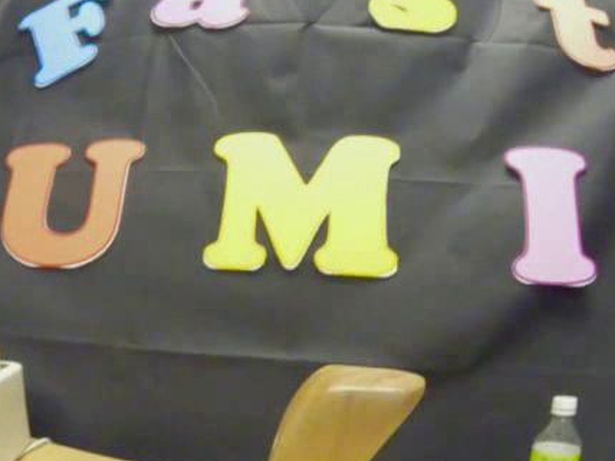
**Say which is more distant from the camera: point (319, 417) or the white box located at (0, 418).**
The white box located at (0, 418)

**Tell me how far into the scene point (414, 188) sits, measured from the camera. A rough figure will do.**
83 centimeters

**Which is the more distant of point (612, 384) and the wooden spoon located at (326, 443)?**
Point (612, 384)

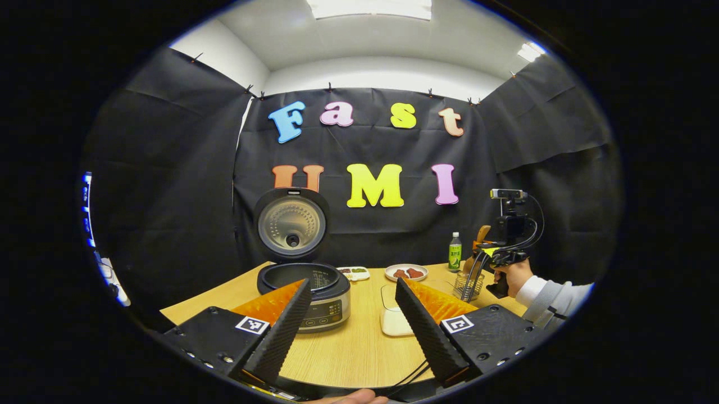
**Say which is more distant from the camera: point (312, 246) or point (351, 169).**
Point (351, 169)

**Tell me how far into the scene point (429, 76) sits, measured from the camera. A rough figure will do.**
121 centimeters

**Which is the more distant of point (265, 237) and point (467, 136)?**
Point (467, 136)

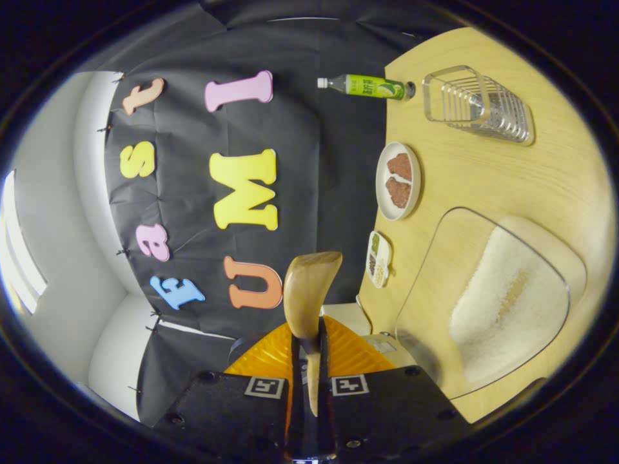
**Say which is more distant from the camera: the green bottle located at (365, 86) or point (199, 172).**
Point (199, 172)

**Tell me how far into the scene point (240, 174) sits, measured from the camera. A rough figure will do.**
74 centimeters

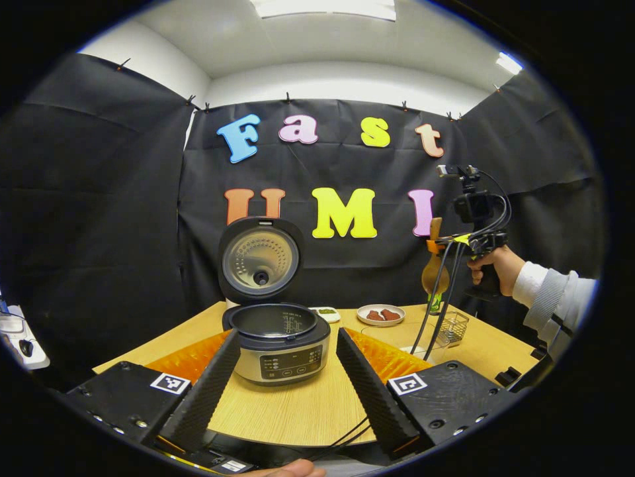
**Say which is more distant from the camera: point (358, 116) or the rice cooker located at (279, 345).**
Point (358, 116)

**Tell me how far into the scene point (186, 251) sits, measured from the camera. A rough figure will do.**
95 centimeters

